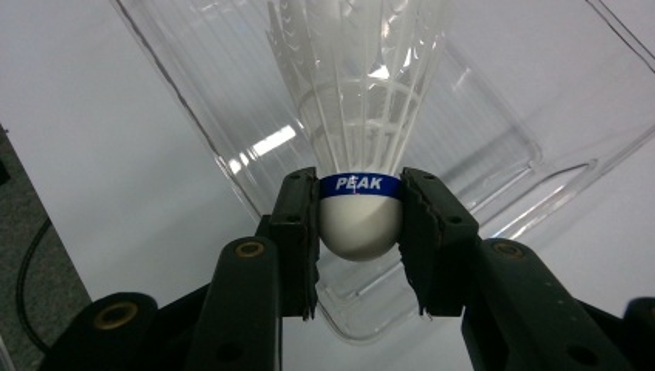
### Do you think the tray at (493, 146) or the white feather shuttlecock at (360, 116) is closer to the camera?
white feather shuttlecock

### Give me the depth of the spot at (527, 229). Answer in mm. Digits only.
189

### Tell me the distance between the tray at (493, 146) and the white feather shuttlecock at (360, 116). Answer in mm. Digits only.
140

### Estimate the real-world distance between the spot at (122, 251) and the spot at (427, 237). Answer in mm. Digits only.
174

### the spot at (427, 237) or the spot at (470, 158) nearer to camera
spot at (427, 237)

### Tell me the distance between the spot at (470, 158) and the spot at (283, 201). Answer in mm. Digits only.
146

